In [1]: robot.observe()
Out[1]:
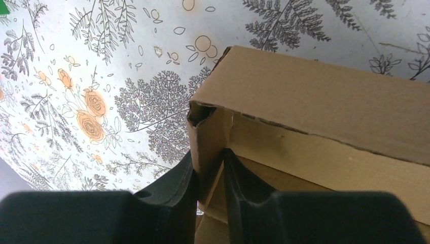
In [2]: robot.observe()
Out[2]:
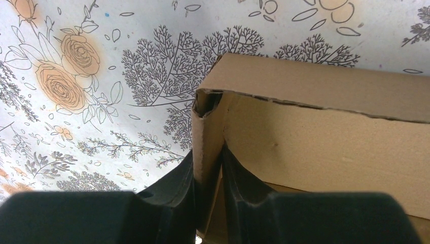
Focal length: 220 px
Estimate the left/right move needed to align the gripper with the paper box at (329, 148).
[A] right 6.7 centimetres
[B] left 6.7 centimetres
[A] right 6.7 centimetres

